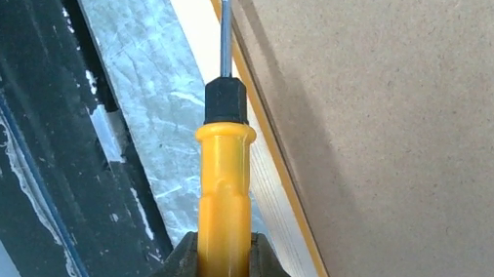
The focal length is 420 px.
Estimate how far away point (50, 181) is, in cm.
23.7
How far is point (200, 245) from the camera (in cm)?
12.2
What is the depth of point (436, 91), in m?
0.143
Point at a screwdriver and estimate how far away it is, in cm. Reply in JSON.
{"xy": [226, 136], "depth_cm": 12.9}
